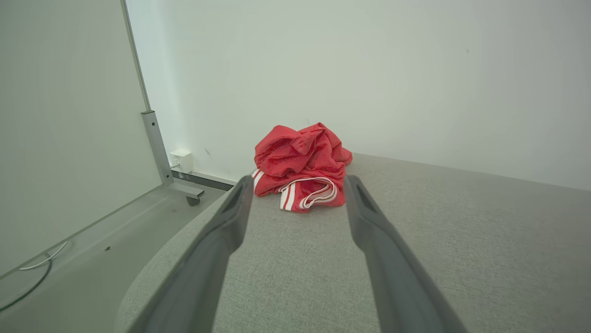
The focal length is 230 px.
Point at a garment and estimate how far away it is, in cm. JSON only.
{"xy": [300, 166], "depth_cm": 33.5}
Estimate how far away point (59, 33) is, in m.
0.541
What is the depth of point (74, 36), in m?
0.575
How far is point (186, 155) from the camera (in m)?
0.988
